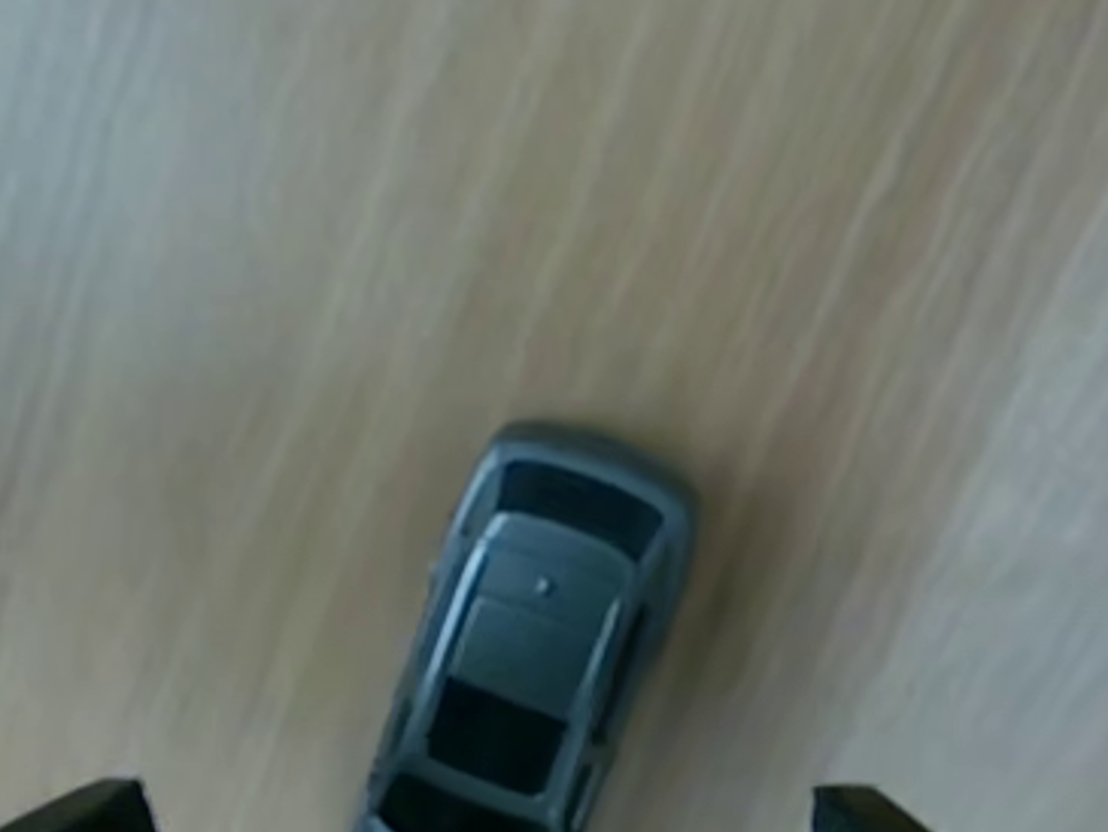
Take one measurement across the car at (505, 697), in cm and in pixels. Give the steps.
Physical size: about 2.5 cm
Opposite edges: (409, 661), (617, 739)
Size in the image = sqrt((617 - 409)^2 + (739 - 661)^2) = 222 px
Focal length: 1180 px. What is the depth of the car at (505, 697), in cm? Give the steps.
Depth = focal length * physical size / size in the image = 1180 * 2.5 / 222 = 13.3 cm
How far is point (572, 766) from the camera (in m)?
0.130
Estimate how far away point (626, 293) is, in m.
0.135
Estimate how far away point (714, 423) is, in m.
0.139
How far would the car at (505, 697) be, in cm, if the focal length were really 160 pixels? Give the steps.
Depth = focal length * physical size / size in the image = 160 * 2.5 / 222 = 1.8 cm
